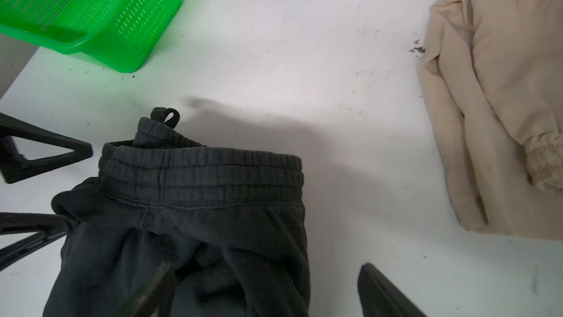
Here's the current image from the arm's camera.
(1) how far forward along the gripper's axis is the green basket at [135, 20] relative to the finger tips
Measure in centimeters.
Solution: 33.3 centimeters
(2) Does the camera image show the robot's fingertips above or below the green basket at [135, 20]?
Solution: below
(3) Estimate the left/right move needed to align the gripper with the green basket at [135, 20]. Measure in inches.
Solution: left 8.1 inches
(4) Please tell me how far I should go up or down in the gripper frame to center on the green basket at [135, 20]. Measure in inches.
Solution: up 4.3 inches
